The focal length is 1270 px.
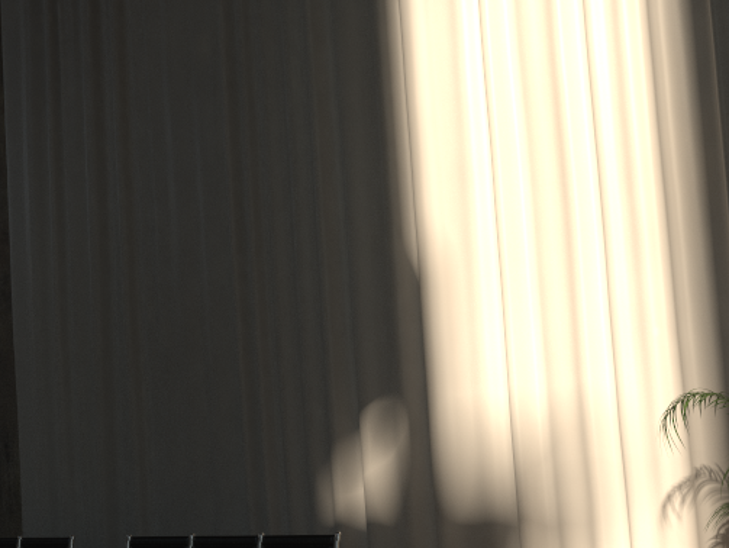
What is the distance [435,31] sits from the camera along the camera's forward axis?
7679mm

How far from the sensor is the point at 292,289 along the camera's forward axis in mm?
8322

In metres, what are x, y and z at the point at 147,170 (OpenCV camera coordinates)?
(-1.58, -0.75, 9.32)

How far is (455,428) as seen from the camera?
7.38 meters

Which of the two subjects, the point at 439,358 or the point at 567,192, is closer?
the point at 567,192

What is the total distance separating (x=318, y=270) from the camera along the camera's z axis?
816 centimetres

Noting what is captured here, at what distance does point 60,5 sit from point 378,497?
4828 mm

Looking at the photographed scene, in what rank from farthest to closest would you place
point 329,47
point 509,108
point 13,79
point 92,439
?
point 13,79, point 92,439, point 329,47, point 509,108

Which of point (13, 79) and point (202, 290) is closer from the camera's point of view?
point (202, 290)

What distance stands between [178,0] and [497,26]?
280cm

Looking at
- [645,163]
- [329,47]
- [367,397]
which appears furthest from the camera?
[329,47]

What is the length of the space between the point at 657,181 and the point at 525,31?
1205 mm

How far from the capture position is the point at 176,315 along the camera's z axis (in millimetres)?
8999

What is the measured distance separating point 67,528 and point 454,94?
15.0ft

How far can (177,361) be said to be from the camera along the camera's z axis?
8.98 metres

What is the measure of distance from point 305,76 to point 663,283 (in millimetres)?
2918

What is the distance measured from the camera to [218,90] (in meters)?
8.89

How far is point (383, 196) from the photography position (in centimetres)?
781

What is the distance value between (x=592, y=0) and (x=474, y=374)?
7.08ft

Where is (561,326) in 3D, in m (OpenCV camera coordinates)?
(1.08, 0.29, 6.98)

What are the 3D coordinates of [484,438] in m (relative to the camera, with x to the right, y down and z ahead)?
(0.69, 0.94, 7.22)

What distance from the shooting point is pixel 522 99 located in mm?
7271
